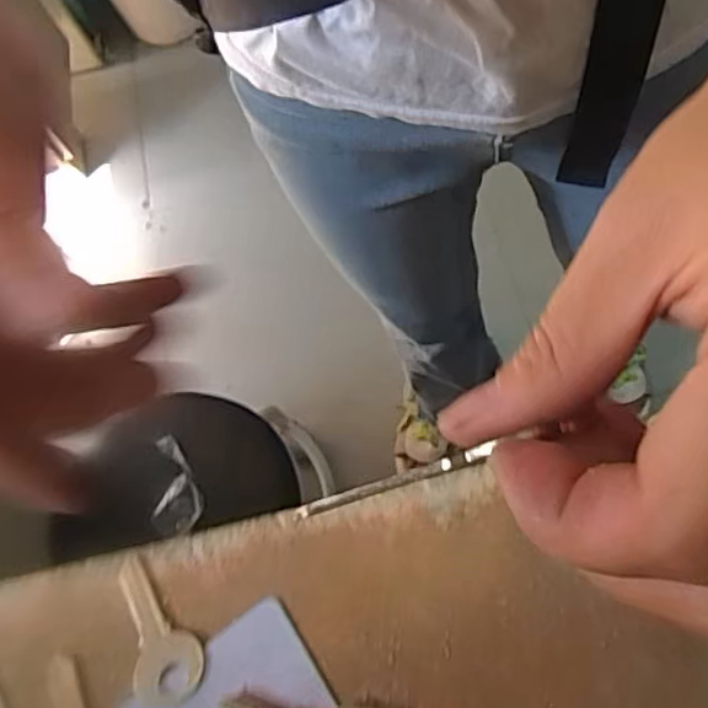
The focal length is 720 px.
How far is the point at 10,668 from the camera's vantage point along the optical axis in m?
0.24

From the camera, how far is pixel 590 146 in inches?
15.45

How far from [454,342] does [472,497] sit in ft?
1.89

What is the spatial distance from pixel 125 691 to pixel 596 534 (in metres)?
0.18

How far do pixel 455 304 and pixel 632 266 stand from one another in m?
0.57

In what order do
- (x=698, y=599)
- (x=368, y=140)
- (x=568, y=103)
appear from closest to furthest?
1. (x=698, y=599)
2. (x=568, y=103)
3. (x=368, y=140)

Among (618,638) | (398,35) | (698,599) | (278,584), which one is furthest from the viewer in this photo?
(398,35)

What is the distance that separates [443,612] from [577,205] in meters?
0.41

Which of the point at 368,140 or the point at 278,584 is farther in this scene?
the point at 368,140

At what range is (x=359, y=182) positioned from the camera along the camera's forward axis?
478 mm

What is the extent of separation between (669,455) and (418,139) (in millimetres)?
372

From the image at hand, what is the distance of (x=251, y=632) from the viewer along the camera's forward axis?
23.1cm

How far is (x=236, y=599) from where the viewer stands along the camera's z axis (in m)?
0.24

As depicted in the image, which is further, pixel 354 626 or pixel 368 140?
pixel 368 140

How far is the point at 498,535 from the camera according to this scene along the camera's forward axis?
0.23m

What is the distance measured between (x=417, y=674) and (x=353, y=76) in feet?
0.91

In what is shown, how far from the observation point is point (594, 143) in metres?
0.39

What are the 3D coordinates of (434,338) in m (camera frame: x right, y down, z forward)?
(0.087, -0.018, 0.747)

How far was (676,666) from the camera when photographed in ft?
0.68

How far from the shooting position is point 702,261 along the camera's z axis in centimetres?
10.1

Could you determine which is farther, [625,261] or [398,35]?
[398,35]

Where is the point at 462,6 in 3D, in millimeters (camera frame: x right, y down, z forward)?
(49, -157, 305)

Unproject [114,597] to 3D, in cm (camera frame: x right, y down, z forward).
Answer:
(-6.9, 7.1, 24.3)
